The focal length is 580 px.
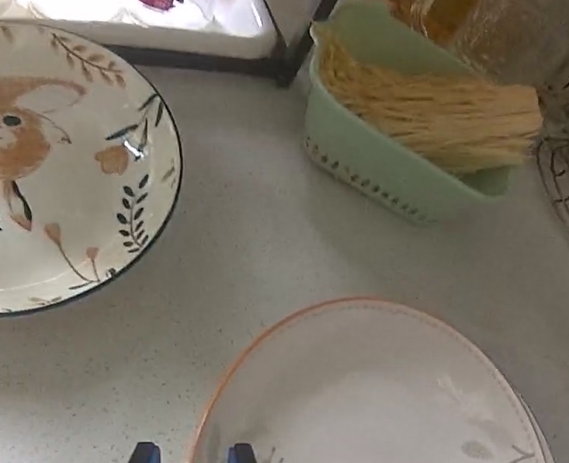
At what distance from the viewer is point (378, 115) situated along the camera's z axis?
12.79 inches

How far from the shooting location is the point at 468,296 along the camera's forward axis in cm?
34.9

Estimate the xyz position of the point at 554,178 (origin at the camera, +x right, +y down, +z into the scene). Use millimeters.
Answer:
(236, -53, 469)

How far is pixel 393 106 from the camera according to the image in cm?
32.6

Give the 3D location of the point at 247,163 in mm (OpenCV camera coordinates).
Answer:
(-21, -39, 333)

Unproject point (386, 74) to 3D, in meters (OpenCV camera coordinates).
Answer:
(0.063, -0.095, 0.340)

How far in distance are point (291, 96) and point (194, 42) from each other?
7.5 cm

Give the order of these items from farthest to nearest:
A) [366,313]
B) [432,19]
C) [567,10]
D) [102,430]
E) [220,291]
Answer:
[432,19], [567,10], [220,291], [366,313], [102,430]

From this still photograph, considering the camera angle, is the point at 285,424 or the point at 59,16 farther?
the point at 59,16

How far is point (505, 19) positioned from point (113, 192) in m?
0.298

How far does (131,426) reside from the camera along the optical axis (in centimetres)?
22.3

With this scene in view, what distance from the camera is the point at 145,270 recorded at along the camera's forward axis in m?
0.267

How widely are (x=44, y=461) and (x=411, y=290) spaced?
0.219 m

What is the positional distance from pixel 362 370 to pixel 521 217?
0.234m

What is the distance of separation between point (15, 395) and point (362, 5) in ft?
1.026

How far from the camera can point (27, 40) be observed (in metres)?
0.292

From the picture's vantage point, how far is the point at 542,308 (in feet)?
1.240

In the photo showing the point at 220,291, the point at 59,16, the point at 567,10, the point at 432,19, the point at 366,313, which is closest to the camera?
the point at 366,313

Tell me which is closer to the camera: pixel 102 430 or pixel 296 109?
pixel 102 430

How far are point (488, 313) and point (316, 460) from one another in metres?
0.167

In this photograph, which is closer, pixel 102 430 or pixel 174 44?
pixel 102 430

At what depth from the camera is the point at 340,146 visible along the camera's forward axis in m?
0.318

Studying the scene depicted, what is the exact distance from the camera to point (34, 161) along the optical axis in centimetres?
26.9
